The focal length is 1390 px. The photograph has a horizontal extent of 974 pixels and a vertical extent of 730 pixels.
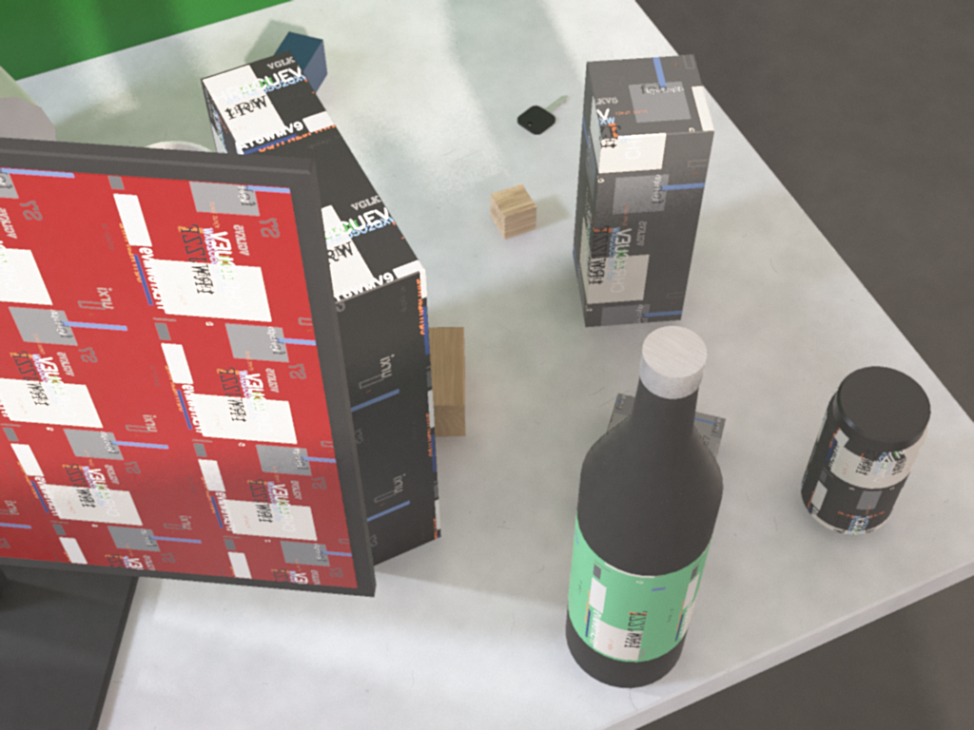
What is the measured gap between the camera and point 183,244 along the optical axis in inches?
21.81

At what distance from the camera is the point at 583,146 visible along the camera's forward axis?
966 mm

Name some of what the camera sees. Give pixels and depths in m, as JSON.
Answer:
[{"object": "box", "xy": [639, 187], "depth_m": 0.916}, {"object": "jar", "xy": [866, 450], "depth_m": 0.851}]

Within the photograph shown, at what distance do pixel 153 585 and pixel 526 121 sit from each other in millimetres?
498

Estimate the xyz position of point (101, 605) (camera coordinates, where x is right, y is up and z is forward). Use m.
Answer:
(-0.247, -0.155, 0.889)

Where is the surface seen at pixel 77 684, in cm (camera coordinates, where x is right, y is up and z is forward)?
(-25.3, -19.8, 85.8)

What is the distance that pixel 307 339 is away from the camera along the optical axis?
0.597 meters

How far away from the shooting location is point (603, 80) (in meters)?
0.908

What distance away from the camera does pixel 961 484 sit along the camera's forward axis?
953 mm

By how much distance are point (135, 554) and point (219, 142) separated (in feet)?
0.798

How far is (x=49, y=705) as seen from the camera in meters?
0.850

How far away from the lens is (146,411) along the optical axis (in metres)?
0.656

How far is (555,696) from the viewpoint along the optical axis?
33.97 inches

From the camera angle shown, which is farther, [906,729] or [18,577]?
[906,729]

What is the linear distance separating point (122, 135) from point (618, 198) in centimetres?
46.3

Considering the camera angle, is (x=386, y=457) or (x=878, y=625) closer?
(x=386, y=457)

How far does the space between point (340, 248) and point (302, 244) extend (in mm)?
166

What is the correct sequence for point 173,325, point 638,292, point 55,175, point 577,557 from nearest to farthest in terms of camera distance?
point 55,175 < point 173,325 < point 577,557 < point 638,292
